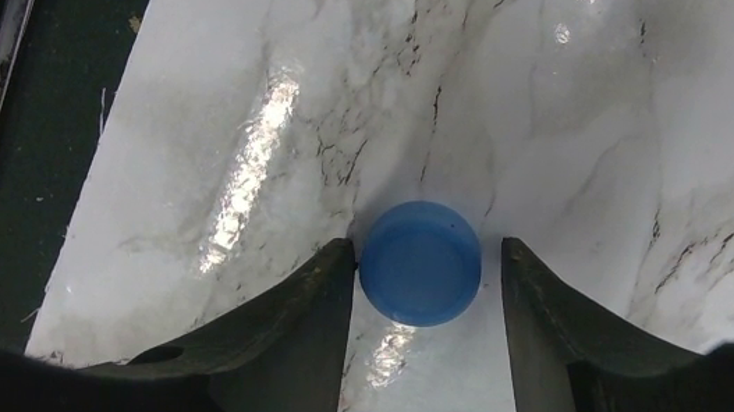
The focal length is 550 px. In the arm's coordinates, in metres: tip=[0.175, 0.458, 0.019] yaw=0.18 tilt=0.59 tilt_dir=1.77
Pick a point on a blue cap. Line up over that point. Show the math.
Blue cap: pixel (421, 259)
Where the gripper would land: (425, 251)
Offset right in the image ≈ -0.001 m
Offset up in the image ≈ 0.002 m
Image right, in the arm's axes = (cos(yaw), sin(yaw)) = (cos(0.18), sin(0.18)) = (0.984, 0.179)
Image up, in the arm's axes = (-sin(yaw), cos(yaw)) = (-0.179, 0.984)
Move = offset right × image right + offset up × image up = -0.001 × (0.984, 0.179) + 0.002 × (-0.179, 0.984) = (-0.001, 0.002) m
Goal = tip + move = (0.175, 0.458) + (-0.001, 0.002) = (0.174, 0.460) m
Length of the move = √((-0.001)² + 0.002²) = 0.002 m
Lined up before moving (within 0.02 m)? 0.002 < 0.02, so yes
